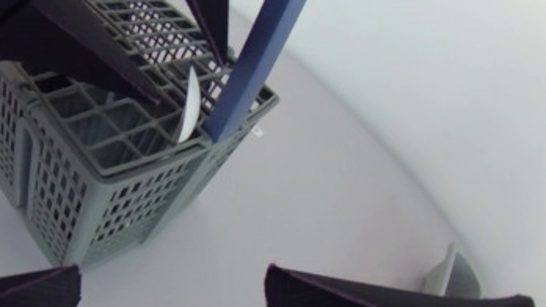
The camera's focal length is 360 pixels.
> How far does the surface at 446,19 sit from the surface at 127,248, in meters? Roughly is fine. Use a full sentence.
The Euclidean distance from the surface at 127,248 to the surface at 446,19 measures 0.57 meters.
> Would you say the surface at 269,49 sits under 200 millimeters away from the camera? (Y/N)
Y.
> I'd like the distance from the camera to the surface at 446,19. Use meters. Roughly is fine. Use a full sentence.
The camera is separated from the surface at 446,19 by 0.52 meters.
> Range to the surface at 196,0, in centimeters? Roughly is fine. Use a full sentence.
The surface at 196,0 sits 11 centimeters from the camera.
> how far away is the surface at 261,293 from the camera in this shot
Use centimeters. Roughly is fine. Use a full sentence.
Along the camera's viewing axis, the surface at 261,293 is 28 centimeters out.
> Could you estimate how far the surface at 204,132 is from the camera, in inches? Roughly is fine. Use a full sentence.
The range from the camera to the surface at 204,132 is 7 inches.
